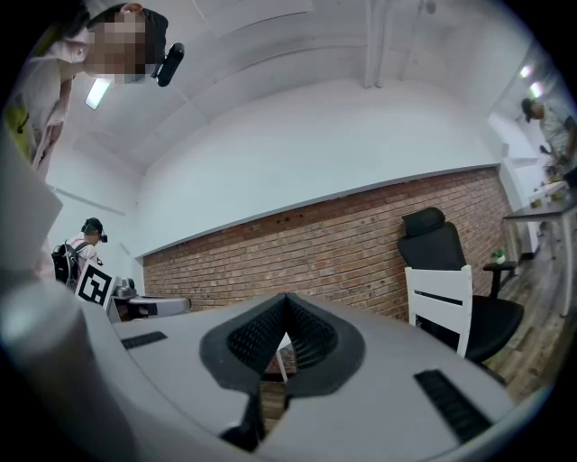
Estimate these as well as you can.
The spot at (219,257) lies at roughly 44.8 inches from the camera.
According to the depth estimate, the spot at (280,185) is 39.3 inches from the camera.
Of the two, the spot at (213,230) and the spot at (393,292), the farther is the spot at (213,230).
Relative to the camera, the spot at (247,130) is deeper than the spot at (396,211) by 13.4 inches.
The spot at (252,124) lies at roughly 48.6 inches from the camera.
